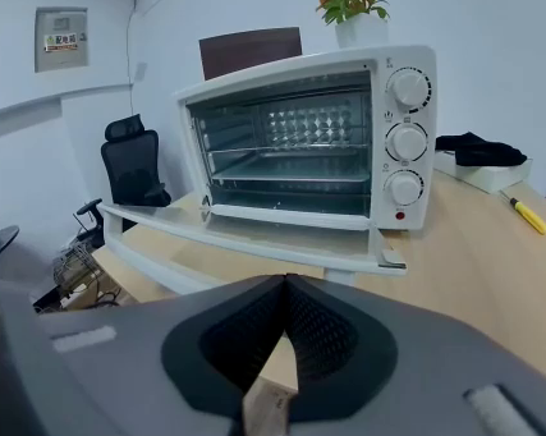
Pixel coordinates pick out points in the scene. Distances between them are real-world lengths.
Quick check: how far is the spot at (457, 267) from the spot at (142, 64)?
A string stretched from the spot at (457, 267) to the spot at (142, 64) would measure 236 centimetres.
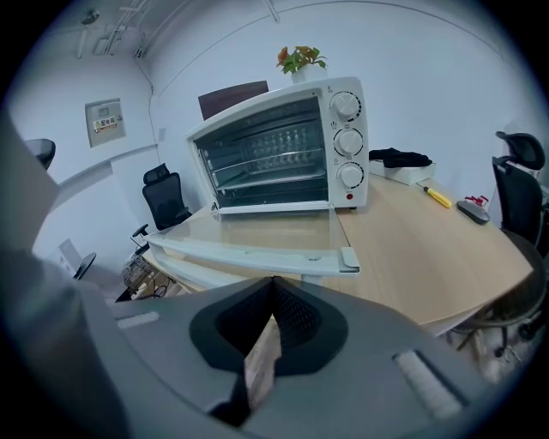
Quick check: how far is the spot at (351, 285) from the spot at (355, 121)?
A string stretched from the spot at (351, 285) to the spot at (355, 121) would measure 26 centimetres.
